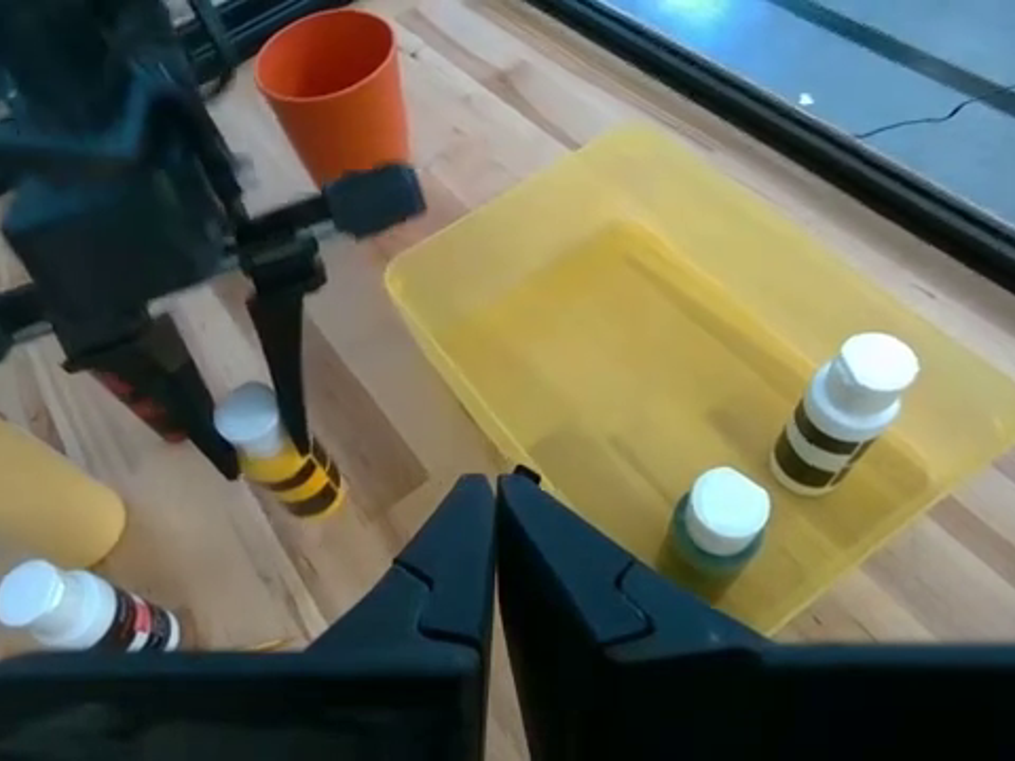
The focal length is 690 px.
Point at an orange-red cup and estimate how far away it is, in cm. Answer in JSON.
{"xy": [326, 66], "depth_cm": 43.5}
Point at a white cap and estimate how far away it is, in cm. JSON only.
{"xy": [726, 499], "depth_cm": 24.5}
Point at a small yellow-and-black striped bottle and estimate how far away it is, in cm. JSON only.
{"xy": [299, 474], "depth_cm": 29.9}
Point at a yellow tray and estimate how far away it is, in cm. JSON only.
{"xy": [626, 307], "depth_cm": 41.6}
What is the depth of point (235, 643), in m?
0.350
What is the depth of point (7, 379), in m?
0.474
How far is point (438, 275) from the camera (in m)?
0.403
